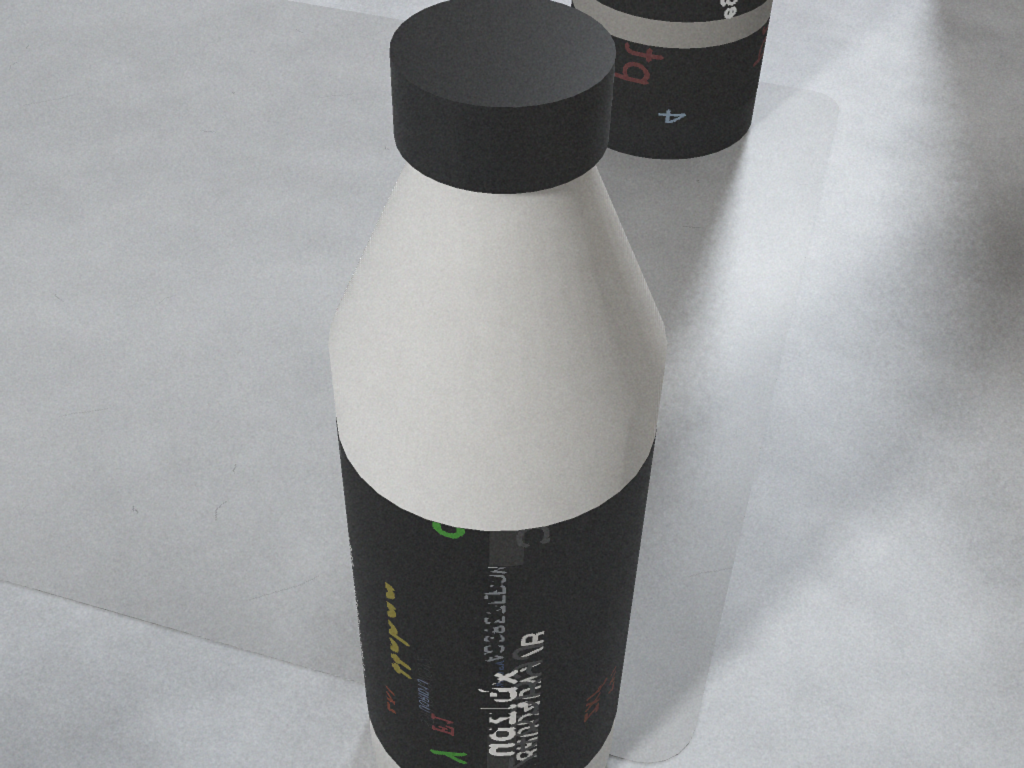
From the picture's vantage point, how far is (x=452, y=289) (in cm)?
17.5

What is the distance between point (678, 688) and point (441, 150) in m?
0.168

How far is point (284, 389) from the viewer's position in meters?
0.358

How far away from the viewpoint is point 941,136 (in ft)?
1.513

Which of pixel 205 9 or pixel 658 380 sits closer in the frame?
pixel 658 380

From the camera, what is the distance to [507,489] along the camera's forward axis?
18.7 centimetres

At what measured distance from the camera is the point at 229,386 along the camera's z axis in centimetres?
35.8

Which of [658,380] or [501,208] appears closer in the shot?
[501,208]

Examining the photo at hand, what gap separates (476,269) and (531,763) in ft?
0.375

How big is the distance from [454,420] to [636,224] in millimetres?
249

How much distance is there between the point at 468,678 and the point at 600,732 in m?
0.046

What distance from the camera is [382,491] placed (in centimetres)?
19.8

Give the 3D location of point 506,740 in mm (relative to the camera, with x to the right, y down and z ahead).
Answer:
(-1, 67, 236)

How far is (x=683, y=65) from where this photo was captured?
1.379 ft

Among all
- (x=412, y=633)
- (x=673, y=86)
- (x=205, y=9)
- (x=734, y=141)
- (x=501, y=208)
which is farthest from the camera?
(x=205, y=9)

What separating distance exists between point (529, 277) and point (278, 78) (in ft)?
1.104

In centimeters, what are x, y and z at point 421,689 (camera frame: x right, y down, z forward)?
(-1.7, 5.6, 23.0)

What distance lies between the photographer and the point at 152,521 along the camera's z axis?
322 mm

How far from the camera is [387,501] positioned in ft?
0.651

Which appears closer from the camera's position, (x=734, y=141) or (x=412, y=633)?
(x=412, y=633)

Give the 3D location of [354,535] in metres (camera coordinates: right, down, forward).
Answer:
(-0.027, 0.026, 0.218)

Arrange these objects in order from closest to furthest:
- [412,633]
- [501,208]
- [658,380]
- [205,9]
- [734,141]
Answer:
[501,208] → [658,380] → [412,633] → [734,141] → [205,9]

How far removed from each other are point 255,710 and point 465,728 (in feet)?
0.231
